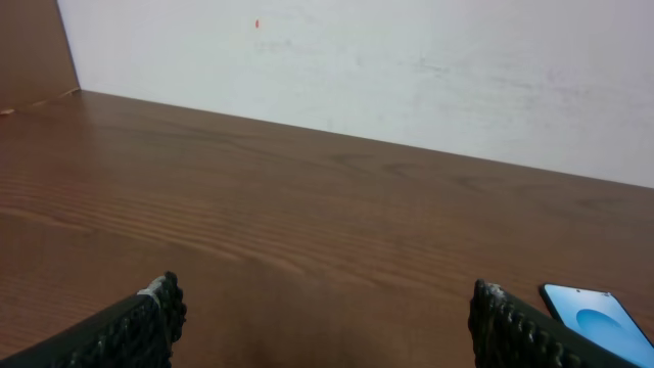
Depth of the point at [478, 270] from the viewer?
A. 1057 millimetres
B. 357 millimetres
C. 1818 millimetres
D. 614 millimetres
B
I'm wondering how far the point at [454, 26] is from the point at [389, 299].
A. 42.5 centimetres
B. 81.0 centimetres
A
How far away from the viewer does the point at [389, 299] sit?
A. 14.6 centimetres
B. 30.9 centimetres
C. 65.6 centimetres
B
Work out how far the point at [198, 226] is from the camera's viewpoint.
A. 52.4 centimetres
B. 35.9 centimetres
B
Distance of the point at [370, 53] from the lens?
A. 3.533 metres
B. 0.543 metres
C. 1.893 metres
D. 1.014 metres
B
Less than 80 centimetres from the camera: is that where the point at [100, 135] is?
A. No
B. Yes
B
